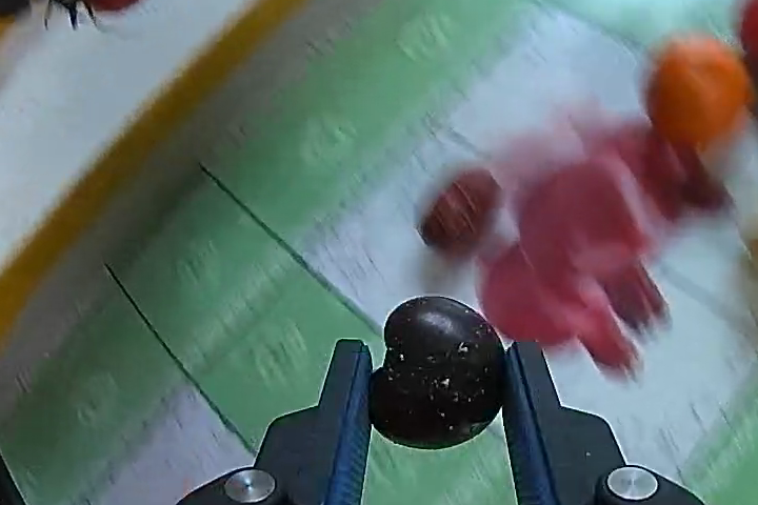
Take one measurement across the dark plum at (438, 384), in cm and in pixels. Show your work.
Actual size ≈ 2.8 cm
Edges: (423, 449), (459, 302)
Size in pixels = √((459 - 423)² + (449 - 302)²) = 151 px
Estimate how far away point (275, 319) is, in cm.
21.6
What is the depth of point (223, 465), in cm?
19.6
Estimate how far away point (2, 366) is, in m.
0.23
